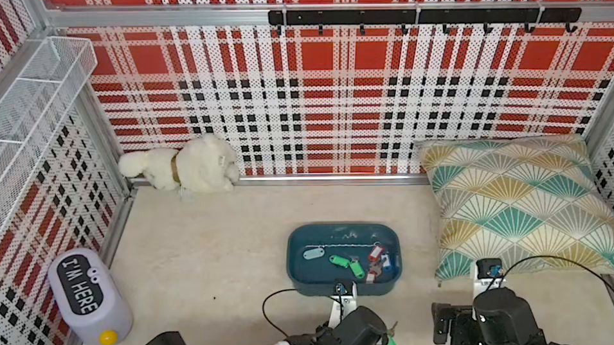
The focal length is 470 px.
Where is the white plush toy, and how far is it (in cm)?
(204, 165), 112.9 cm
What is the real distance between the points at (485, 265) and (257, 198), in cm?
68.3
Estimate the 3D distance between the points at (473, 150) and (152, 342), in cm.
83.8
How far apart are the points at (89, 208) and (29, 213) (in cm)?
21.8
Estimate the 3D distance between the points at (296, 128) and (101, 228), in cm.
54.4
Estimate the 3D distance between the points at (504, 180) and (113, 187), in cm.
97.5
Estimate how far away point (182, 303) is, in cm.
100.4
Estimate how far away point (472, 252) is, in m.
0.944
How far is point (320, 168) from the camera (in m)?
1.273
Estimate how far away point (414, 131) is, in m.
1.196
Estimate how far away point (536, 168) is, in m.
1.022
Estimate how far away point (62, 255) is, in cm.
96.8
